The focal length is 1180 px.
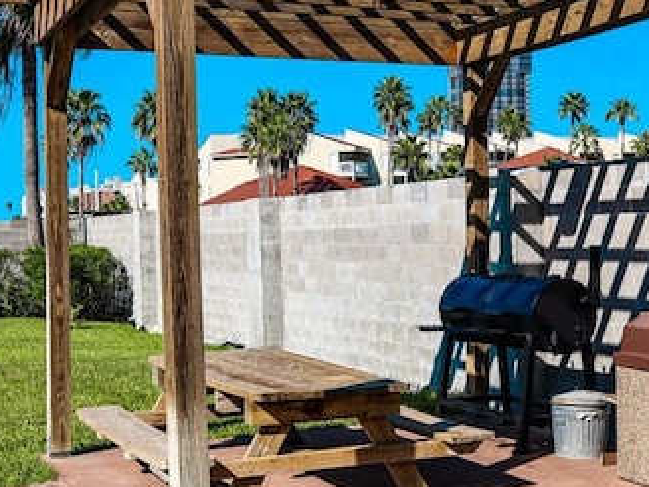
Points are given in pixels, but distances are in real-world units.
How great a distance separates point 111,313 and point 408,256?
1303cm

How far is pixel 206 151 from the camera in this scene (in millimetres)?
74690

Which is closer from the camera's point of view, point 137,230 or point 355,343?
point 355,343

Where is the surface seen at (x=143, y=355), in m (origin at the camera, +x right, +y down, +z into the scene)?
(-2.34, 1.45, 15.48)

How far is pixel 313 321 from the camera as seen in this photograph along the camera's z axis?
44.7 feet

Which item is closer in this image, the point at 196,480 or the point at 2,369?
the point at 196,480

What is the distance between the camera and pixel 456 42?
9540 millimetres

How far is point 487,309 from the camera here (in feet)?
26.4

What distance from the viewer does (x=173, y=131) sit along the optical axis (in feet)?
16.7

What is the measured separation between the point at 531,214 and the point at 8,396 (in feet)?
17.7

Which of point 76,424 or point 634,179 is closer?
point 634,179

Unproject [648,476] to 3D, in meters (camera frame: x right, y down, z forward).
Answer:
(1.82, 1.31, 6.56)

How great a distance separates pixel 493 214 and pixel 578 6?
7.18ft

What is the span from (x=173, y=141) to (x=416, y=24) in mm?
4533

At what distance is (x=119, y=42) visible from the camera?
27.7ft

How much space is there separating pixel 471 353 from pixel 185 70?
4.90 metres

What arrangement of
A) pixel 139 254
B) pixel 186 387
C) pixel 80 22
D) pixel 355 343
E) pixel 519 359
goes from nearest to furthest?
pixel 186 387, pixel 80 22, pixel 519 359, pixel 355 343, pixel 139 254

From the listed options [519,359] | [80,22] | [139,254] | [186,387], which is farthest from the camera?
[139,254]

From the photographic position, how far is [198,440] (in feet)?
16.8

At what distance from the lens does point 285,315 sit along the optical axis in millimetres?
14553

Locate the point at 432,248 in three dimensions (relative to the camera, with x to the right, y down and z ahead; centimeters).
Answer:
(98, 4, 1071)

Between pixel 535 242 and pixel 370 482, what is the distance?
289 centimetres

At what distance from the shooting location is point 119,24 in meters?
8.41
